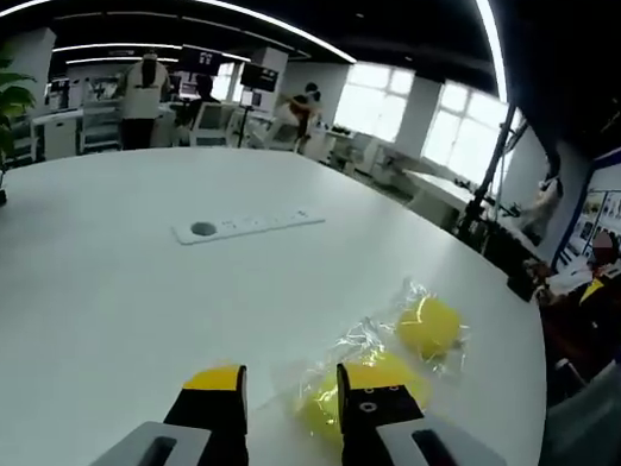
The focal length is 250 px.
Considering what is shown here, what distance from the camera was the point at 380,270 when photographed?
0.41 metres

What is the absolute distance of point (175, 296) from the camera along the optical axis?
0.769 feet

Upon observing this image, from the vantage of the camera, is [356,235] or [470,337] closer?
[470,337]

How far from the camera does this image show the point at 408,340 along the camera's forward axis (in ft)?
0.86

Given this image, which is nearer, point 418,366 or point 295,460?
point 295,460

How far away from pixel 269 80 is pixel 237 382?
3.89 meters

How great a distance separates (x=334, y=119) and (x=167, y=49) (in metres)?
4.66

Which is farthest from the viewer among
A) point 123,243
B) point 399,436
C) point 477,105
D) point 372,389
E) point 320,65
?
point 320,65

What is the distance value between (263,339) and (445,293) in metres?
0.34

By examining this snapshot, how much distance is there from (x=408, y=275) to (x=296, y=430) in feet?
1.10

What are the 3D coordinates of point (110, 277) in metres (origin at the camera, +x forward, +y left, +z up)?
(0.217, 0.228, -0.047)

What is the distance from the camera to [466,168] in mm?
3941

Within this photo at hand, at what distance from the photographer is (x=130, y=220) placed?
0.33 metres

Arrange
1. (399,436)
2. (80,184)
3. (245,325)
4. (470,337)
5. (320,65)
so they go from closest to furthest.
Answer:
(399,436), (245,325), (470,337), (80,184), (320,65)

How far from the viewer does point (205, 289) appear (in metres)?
0.26

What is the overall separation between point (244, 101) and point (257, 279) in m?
3.62

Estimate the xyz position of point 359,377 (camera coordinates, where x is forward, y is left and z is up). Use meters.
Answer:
(0.084, -0.020, -0.055)

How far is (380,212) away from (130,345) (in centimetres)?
65.8

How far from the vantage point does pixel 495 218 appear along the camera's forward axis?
72.2 cm

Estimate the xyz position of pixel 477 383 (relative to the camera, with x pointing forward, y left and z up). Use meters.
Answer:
(0.226, -0.220, -0.186)

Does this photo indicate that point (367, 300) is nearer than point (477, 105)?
Yes

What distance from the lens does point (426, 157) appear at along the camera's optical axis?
4.43 meters

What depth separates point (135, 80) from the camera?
1.62 meters
